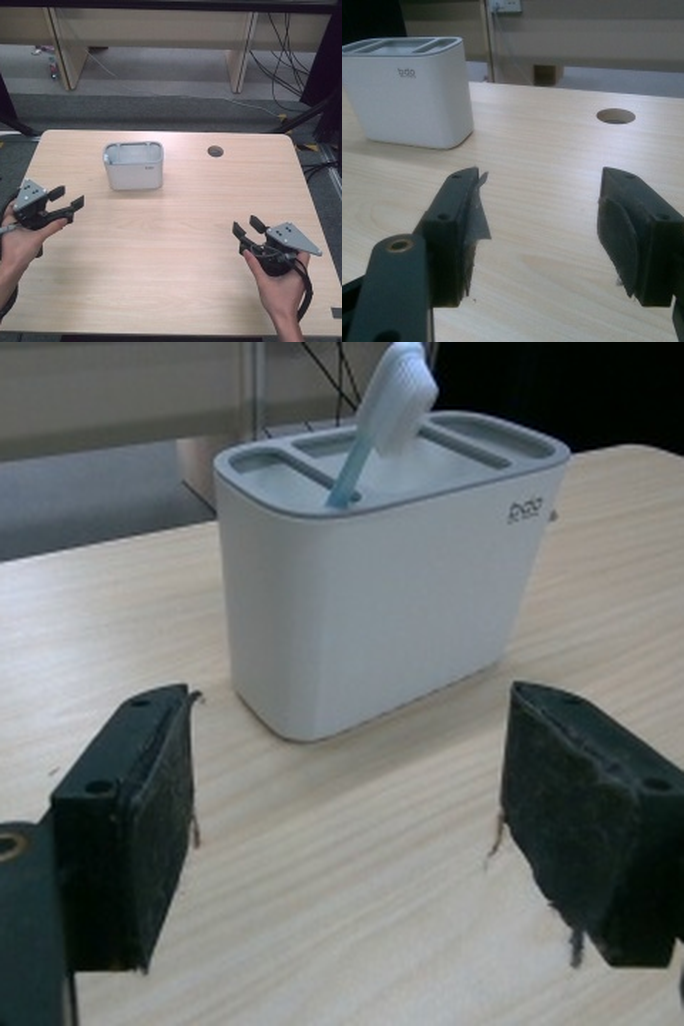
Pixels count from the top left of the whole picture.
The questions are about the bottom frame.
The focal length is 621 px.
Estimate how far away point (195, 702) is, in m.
0.30
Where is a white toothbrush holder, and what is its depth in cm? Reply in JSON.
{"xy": [383, 576], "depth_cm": 23.3}
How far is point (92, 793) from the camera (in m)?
0.07
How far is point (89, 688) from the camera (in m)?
0.31
